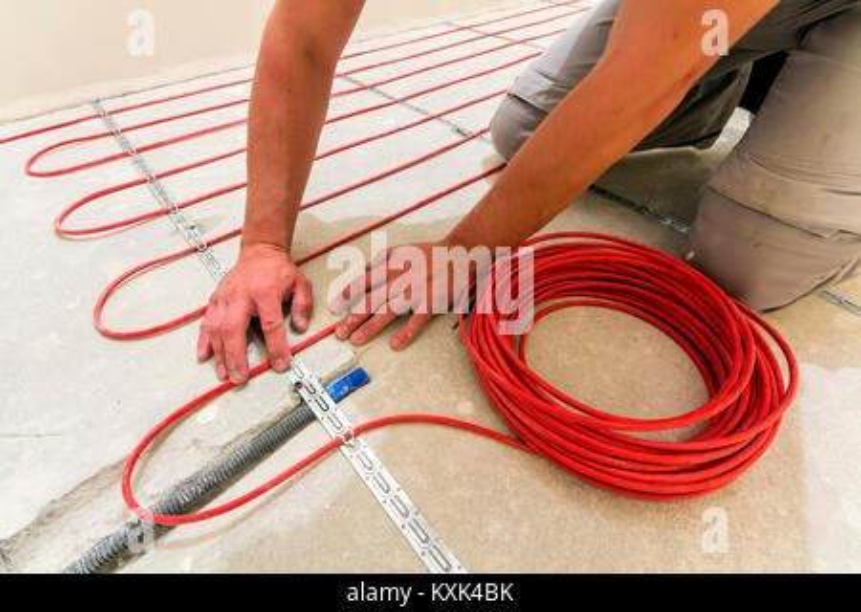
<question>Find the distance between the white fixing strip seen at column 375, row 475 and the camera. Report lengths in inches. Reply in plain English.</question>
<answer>The distance between the lens and the white fixing strip seen at column 375, row 475 is 22.0 in.</answer>
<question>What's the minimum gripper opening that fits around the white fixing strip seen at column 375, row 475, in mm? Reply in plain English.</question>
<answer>The white fixing strip seen at column 375, row 475 measures 26 mm across.</answer>
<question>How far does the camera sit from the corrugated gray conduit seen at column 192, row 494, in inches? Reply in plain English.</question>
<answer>Relative to the camera, the corrugated gray conduit seen at column 192, row 494 sits at a depth of 20.6 in.</answer>
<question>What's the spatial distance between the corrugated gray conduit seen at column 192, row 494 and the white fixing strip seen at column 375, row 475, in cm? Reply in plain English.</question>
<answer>The distance separating the corrugated gray conduit seen at column 192, row 494 and the white fixing strip seen at column 375, row 475 is roughly 17.8 cm.</answer>
